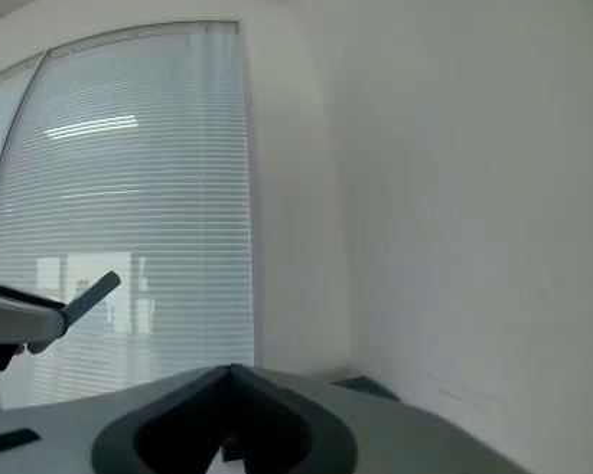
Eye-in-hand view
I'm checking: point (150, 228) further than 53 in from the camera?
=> nope
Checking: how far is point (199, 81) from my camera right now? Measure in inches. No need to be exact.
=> The camera is 28 in from point (199, 81).
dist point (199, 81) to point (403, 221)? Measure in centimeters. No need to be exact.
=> Estimated: 84 cm.
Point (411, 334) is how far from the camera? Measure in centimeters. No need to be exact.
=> It's about 44 cm away.
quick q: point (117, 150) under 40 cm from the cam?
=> nope
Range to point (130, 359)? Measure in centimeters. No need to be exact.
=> Somewhere near 45 cm.
